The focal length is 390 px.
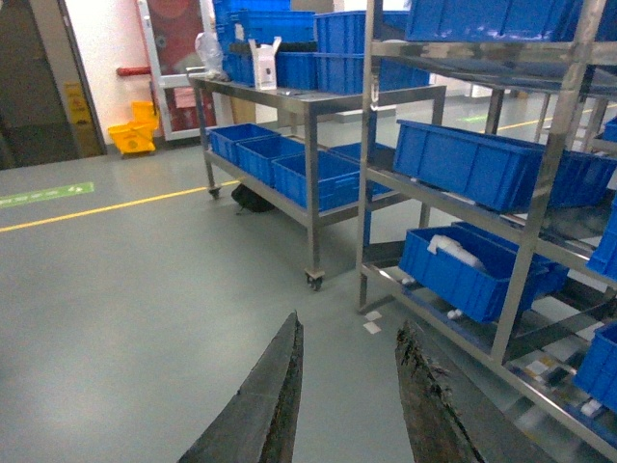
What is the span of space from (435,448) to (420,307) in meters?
1.35

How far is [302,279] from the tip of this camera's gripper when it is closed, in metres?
1.90

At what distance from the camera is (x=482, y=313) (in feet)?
4.14

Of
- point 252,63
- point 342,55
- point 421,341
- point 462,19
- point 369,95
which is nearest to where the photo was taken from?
point 421,341

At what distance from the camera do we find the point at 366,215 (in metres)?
1.52

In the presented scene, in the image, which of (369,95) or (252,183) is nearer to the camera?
(369,95)

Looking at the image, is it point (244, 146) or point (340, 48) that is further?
point (244, 146)

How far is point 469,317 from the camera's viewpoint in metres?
1.35

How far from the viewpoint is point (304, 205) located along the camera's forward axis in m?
1.84

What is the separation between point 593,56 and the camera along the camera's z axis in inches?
28.99

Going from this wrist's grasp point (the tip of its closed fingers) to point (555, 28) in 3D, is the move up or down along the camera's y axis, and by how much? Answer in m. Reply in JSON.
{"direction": "up", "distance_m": 0.488}

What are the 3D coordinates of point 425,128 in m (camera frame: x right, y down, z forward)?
(0.353, -0.351, 1.213)

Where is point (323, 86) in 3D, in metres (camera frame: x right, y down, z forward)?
(0.049, -0.749, 1.876)

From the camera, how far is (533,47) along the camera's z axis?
0.82 meters

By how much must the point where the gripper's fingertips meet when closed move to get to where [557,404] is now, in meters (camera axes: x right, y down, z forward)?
(0.628, 0.406, 0.901)

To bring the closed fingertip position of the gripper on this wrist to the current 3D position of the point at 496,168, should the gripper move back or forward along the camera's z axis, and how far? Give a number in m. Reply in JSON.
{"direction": "forward", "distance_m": 0.938}

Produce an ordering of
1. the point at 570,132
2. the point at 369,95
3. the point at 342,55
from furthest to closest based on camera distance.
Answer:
the point at 342,55 → the point at 369,95 → the point at 570,132

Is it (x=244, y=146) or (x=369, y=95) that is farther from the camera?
(x=244, y=146)

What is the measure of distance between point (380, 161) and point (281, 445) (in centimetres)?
142.6

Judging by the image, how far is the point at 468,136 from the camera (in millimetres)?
1092

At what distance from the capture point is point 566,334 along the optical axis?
1373 mm

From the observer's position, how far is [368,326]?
5.444ft

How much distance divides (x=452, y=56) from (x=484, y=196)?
0.38 meters

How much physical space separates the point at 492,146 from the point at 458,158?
0.12 metres

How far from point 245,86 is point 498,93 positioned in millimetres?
1282

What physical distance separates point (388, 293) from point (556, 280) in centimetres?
70.2

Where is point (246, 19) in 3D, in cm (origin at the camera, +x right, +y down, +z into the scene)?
(-35.5, -117.2, 204.3)
